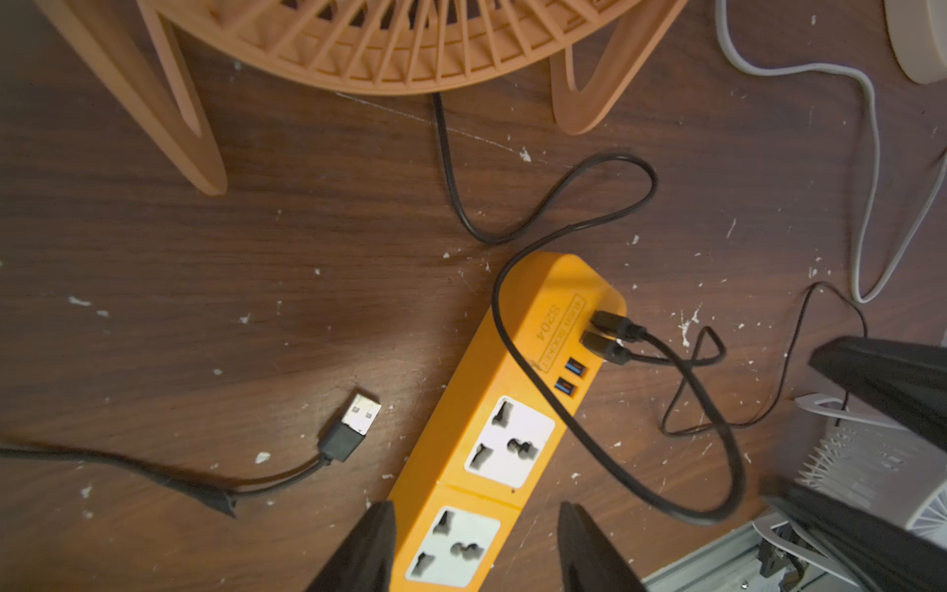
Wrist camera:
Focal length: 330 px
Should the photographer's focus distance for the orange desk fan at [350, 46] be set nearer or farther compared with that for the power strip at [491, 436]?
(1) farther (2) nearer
(2)
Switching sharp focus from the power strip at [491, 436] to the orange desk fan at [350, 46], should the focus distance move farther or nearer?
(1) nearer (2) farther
(1)
